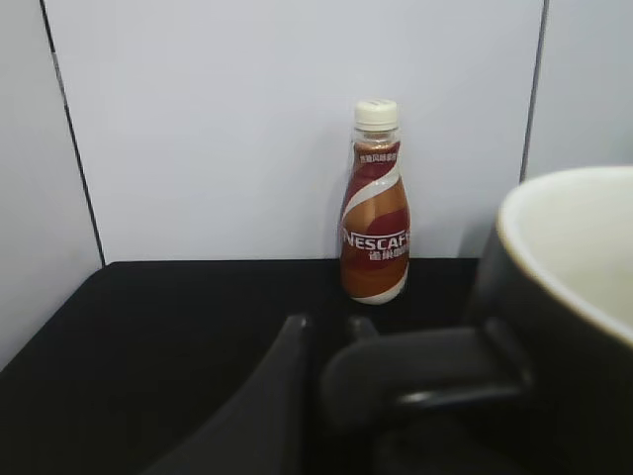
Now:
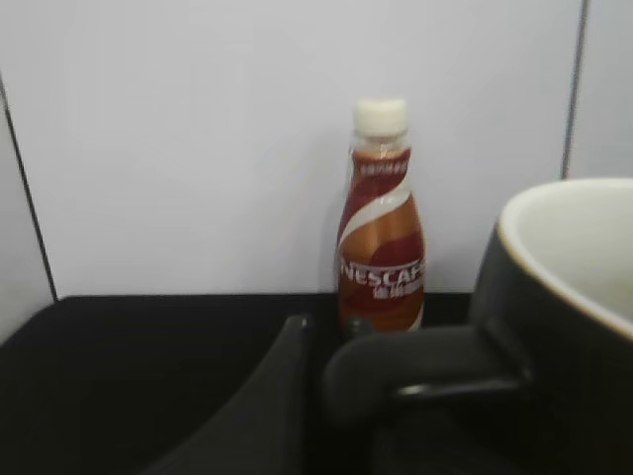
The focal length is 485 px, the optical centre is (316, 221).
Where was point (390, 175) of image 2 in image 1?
[383, 163]
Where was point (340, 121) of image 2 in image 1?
[342, 116]
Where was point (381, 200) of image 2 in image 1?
[376, 182]
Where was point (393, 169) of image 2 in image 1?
[386, 158]
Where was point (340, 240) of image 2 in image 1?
[343, 215]
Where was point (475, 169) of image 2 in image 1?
[452, 156]
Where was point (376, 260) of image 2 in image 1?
[371, 230]
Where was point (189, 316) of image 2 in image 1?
[218, 276]
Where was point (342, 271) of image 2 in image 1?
[344, 239]
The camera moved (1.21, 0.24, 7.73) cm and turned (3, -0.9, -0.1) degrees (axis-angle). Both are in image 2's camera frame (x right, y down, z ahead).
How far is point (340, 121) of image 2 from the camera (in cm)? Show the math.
Same point in image 1: (342, 116)
Lens distortion: small
Without the rotation = (342, 116) rotated by (-3, 0.9, 0.1) degrees = (350, 142)
Shift in y = 142 - 121 = 21 px
Pixels from centre = 142 - 221 = -79 px
Depth = (focal length * move down - pixels from centre * move ahead) / shift = (485 * 0.24 - (-79) * 7.73) / 21 = (116.4 - (-610.67)) / 21 = 727.07 / 21 = 34.6 cm
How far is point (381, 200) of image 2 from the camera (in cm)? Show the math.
Same point in image 1: (376, 182)
Lens distortion: small
Without the rotation = (376, 182) rotated by (-3, 0.9, 0.1) degrees = (384, 208)
Shift in y = 208 - 200 = 8 px, too small to triangulate
Estimated depth ≈ 28.9 cm
